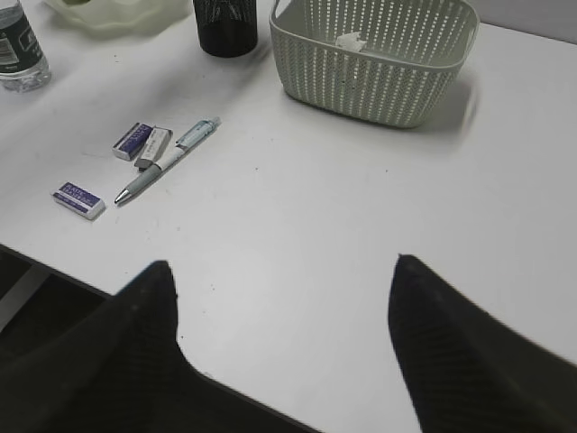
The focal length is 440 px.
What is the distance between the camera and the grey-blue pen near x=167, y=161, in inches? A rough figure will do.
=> I'd estimate 17 in.
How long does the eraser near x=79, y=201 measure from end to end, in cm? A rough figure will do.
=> Estimated 5 cm.
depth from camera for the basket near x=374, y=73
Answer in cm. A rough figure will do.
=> Its depth is about 43 cm.
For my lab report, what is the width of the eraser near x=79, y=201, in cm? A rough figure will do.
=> Maybe 2 cm.
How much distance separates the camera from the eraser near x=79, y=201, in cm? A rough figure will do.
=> 41 cm, roughly.
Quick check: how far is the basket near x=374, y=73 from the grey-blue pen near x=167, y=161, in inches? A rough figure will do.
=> It's about 9 in.
